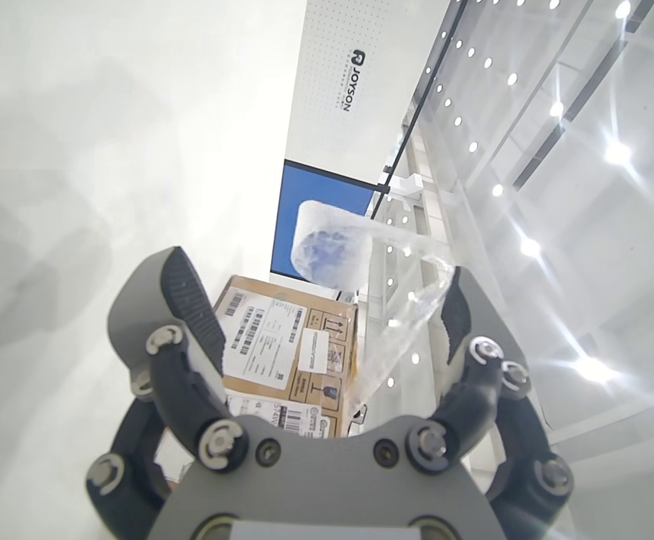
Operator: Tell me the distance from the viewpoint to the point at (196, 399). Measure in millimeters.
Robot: 72
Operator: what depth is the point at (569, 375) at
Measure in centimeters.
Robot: 401.4
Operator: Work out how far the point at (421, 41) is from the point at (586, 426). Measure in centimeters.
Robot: 514.4
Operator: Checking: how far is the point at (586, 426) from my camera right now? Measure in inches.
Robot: 145.6
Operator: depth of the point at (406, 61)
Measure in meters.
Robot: 1.770
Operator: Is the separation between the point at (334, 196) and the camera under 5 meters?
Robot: Yep.
